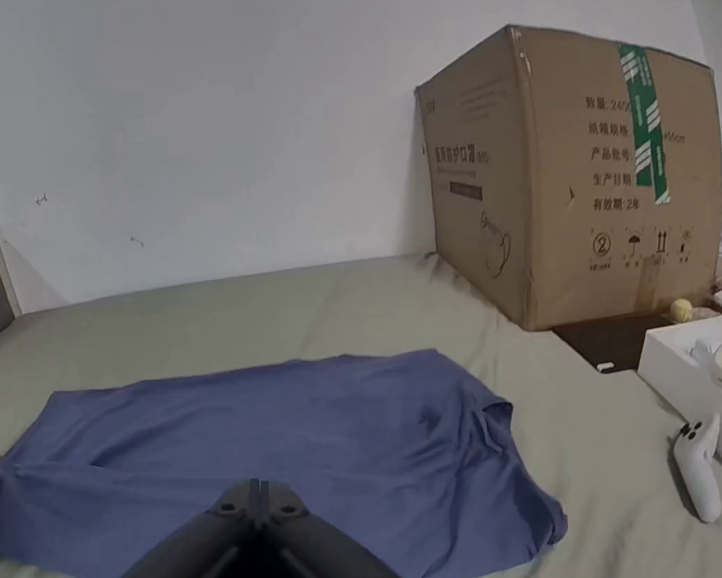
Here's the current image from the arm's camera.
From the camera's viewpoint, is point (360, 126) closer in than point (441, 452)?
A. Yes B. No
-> B
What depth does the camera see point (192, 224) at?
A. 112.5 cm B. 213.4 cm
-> A
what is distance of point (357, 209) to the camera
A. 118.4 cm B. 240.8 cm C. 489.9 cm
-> A
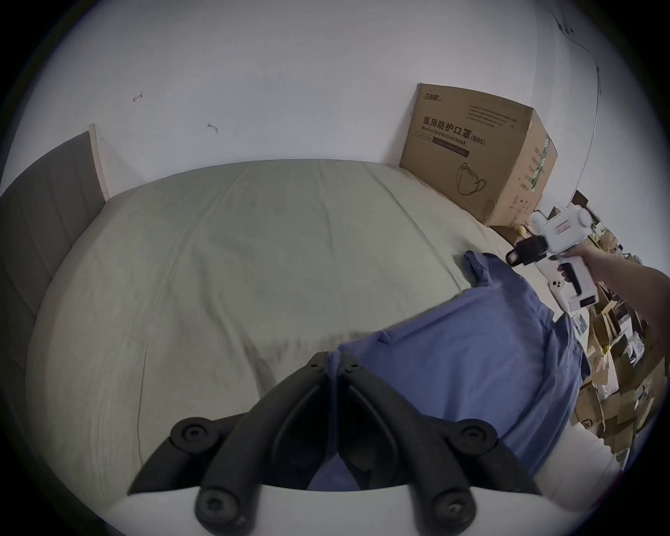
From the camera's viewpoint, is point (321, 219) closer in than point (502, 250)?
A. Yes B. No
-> A
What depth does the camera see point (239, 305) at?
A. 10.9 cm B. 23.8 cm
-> B
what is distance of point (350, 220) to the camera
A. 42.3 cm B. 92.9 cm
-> A
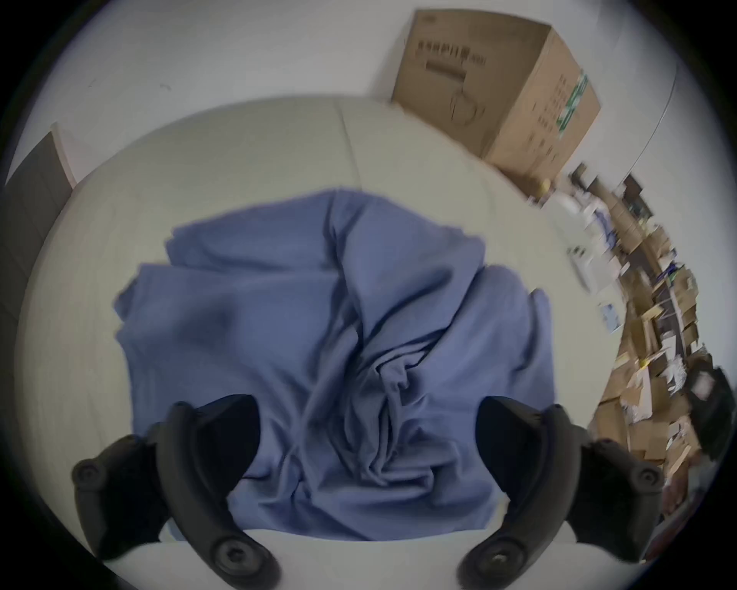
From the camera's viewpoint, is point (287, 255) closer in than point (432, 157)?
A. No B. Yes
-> B
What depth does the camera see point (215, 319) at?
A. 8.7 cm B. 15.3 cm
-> B
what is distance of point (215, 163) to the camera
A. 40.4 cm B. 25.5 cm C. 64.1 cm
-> B
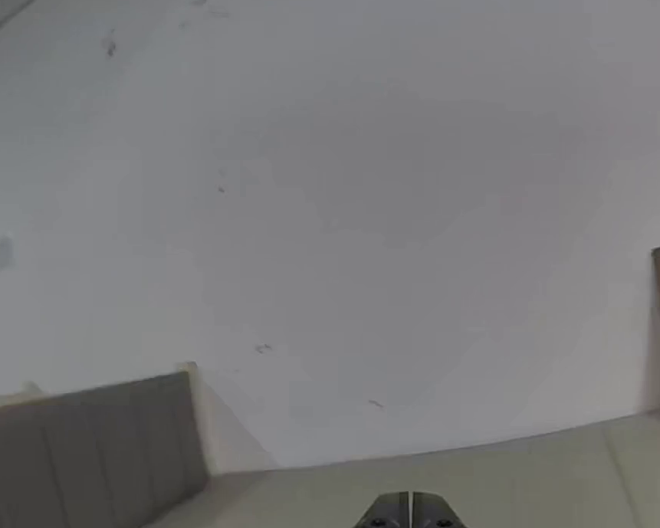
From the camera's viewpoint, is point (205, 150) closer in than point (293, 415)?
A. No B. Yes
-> A
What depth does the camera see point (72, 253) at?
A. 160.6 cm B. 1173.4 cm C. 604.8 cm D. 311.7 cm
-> A
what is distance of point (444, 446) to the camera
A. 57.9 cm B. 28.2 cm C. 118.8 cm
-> C
